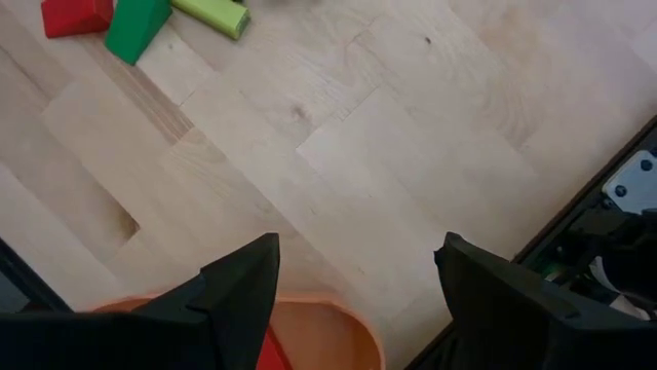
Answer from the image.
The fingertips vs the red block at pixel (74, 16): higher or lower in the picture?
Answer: lower
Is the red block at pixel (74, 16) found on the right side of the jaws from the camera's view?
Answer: no
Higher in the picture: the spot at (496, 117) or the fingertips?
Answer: the spot at (496, 117)
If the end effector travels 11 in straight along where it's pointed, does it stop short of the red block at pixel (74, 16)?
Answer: no
